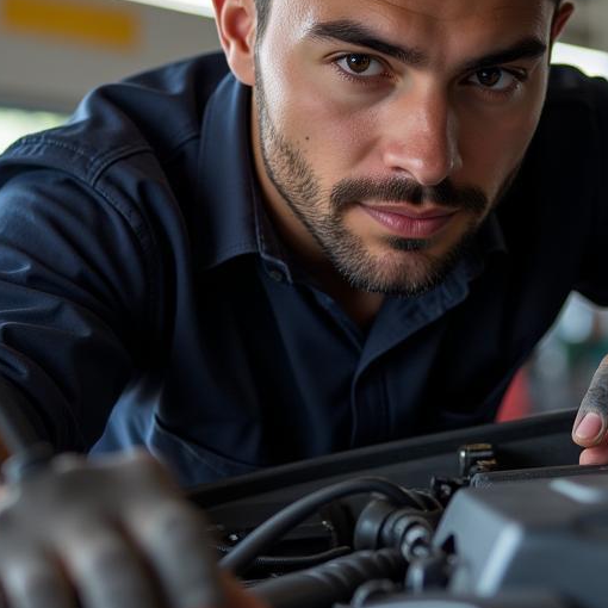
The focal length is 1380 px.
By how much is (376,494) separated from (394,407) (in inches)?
19.6

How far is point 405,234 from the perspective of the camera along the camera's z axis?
1365 mm

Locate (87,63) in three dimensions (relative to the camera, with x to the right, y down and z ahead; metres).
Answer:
(-1.23, -1.37, 7.94)

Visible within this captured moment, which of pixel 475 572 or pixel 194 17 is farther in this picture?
pixel 194 17

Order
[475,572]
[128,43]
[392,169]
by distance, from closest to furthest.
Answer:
[475,572]
[392,169]
[128,43]

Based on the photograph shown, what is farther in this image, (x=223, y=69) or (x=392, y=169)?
(x=223, y=69)

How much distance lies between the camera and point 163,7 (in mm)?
8432

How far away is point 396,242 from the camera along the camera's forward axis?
137 centimetres

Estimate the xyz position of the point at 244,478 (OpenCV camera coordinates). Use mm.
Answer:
(-49, 147, 1175)

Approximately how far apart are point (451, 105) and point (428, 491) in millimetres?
397

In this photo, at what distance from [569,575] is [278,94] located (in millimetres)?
844

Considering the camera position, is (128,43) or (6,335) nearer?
(6,335)

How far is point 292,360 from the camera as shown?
1552 mm

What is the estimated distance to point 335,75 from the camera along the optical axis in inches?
51.9

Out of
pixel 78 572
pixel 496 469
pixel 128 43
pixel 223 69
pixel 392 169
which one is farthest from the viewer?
pixel 128 43

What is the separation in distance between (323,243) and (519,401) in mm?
4526

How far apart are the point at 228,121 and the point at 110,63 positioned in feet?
22.0

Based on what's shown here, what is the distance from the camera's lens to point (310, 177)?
1.39m

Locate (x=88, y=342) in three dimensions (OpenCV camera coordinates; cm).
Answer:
(-19, 3, 127)

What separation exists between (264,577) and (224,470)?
0.50m

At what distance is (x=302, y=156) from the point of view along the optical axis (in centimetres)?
139

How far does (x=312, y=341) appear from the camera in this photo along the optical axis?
1552 millimetres

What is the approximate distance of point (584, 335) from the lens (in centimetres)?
793
